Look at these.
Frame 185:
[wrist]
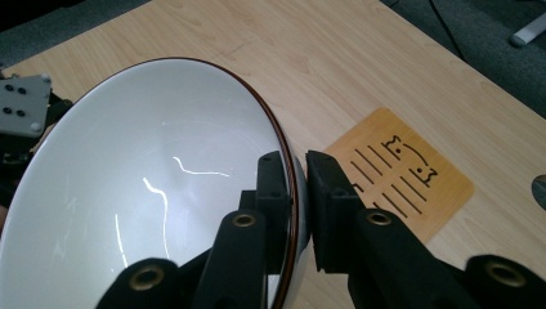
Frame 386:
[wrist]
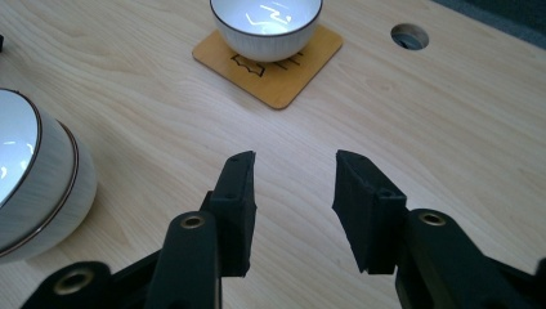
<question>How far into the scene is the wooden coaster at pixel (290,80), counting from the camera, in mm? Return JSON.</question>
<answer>{"estimate_mm": 320}</answer>
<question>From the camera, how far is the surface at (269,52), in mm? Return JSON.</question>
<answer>{"estimate_mm": 282}</answer>
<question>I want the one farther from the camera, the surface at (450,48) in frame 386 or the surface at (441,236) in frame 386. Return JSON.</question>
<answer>{"estimate": "surface at (450,48) in frame 386"}</answer>
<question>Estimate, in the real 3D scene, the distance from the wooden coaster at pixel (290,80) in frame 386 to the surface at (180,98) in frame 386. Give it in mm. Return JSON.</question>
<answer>{"estimate_mm": 125}</answer>
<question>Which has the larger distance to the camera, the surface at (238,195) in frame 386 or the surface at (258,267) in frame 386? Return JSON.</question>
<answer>{"estimate": "surface at (258,267) in frame 386"}</answer>
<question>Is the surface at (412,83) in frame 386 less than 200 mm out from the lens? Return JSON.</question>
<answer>{"estimate": false}</answer>
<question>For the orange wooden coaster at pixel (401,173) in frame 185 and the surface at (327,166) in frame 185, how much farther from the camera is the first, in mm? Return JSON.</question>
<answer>{"estimate_mm": 216}</answer>
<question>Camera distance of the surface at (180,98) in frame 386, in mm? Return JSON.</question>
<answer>{"estimate_mm": 313}</answer>
